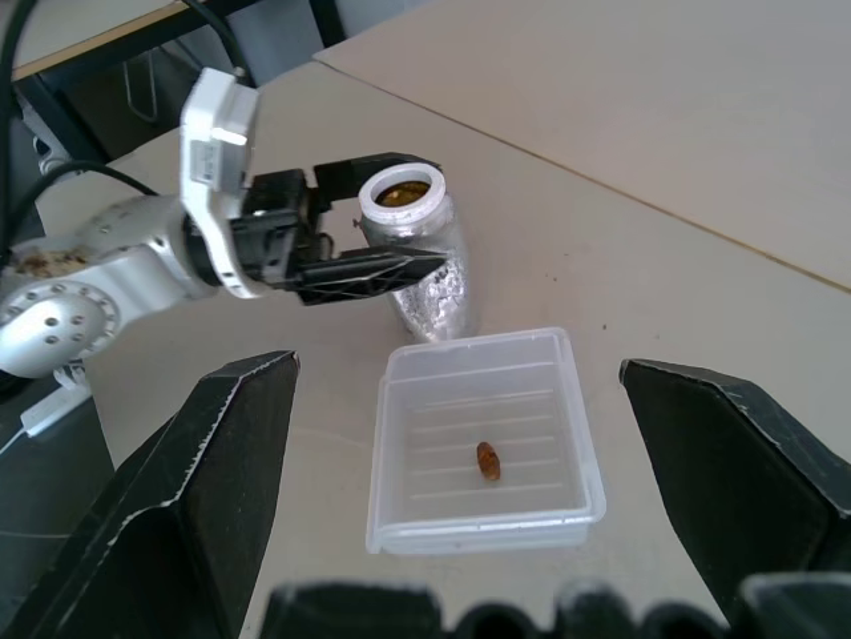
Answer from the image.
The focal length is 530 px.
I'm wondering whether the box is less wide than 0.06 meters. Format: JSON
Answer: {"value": false}
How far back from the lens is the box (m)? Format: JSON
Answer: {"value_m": 0.296}
